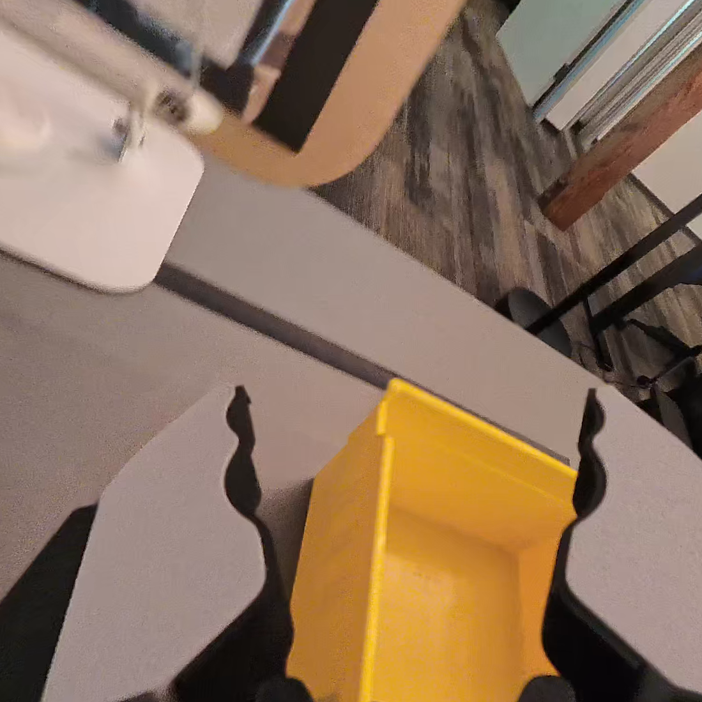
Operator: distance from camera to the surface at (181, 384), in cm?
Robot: Its depth is about 31.7 cm.
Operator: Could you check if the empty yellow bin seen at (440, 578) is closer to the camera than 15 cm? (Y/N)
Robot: N
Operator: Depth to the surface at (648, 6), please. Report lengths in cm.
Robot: Depth: 323.8 cm.
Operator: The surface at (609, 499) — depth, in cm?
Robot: 8.0 cm, roughly.
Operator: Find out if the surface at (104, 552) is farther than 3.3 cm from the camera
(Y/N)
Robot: Y
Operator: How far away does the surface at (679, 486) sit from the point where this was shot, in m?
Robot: Maybe 0.081 m.
